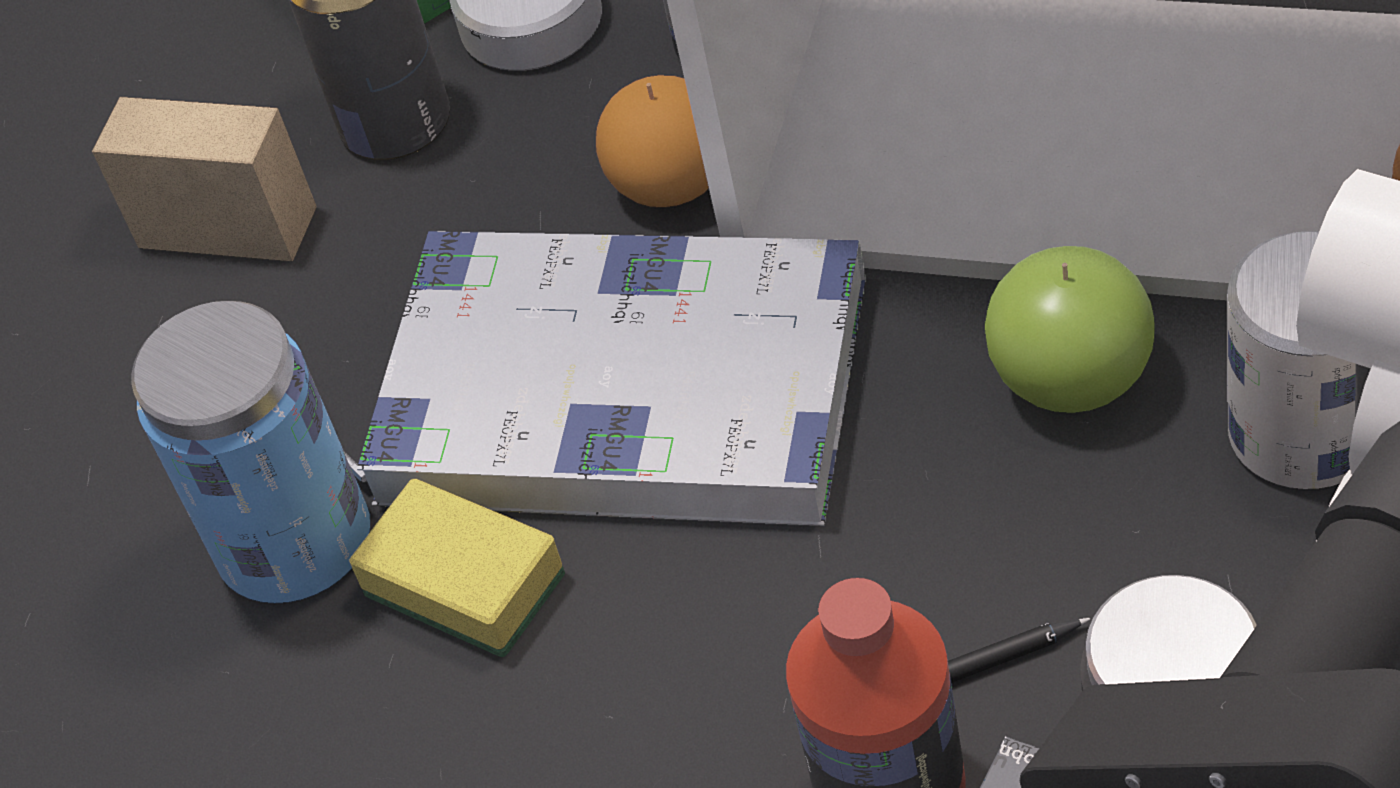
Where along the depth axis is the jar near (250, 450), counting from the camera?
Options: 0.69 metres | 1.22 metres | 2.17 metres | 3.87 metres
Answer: 1.22 metres
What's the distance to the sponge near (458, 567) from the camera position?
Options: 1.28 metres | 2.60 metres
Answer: 1.28 metres
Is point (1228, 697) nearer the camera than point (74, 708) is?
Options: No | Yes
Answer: Yes
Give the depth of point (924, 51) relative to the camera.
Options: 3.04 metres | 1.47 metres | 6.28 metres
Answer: 1.47 metres
